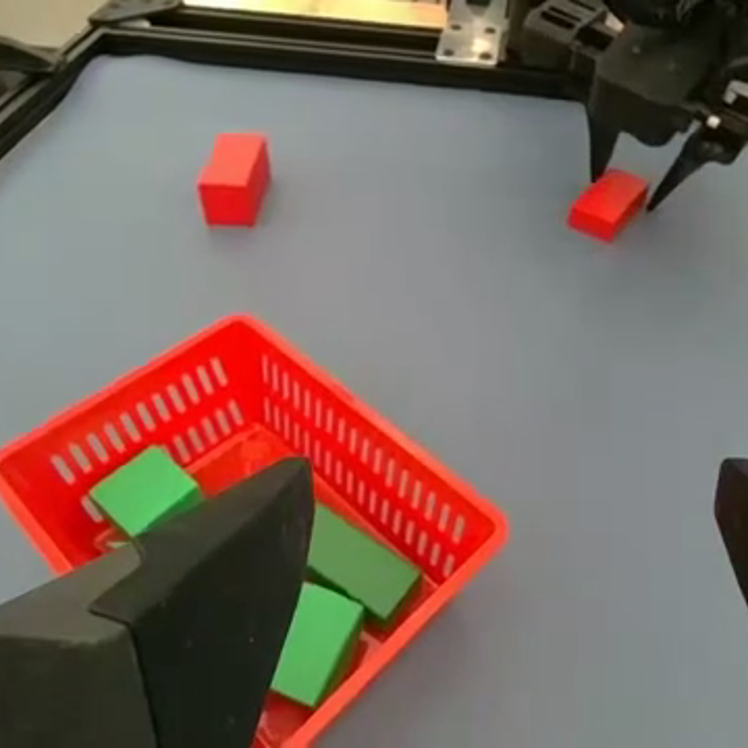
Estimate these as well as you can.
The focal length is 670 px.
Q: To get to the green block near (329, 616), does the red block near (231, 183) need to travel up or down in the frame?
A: Down
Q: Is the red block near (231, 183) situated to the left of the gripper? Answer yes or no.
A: Yes
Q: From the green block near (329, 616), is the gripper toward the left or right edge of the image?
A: Right
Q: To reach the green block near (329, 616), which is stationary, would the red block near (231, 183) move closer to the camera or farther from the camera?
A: Closer
